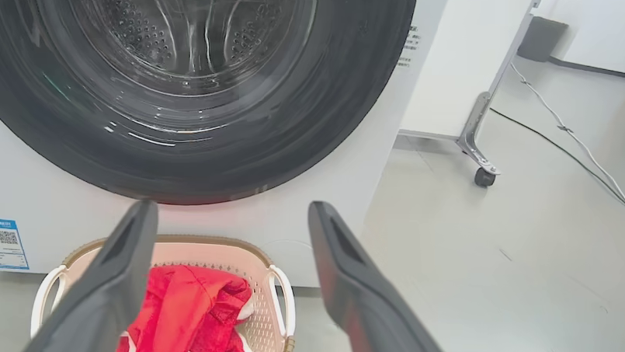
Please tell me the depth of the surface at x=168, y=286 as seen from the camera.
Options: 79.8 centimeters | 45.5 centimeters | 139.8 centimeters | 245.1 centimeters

45.5 centimeters

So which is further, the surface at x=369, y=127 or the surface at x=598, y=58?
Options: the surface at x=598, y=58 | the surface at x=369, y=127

the surface at x=598, y=58

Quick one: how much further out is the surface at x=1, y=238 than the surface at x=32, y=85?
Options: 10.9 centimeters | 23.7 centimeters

10.9 centimeters

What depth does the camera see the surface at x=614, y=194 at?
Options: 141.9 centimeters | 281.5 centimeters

141.9 centimeters

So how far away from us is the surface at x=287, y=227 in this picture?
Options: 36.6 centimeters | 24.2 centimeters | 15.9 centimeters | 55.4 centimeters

55.4 centimeters

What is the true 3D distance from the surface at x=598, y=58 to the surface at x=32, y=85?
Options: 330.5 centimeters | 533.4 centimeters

330.5 centimeters

